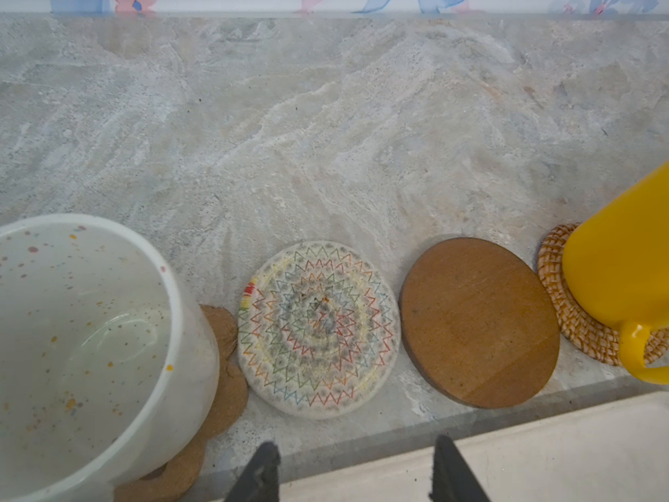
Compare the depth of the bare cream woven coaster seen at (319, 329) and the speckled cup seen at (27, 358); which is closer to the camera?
The speckled cup.
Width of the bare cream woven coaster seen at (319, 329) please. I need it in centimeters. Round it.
Somewhere near 10 centimeters.
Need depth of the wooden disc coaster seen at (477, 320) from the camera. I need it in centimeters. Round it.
That's 24 centimeters.
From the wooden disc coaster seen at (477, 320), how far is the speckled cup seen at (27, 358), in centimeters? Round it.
I'd say 25 centimeters.
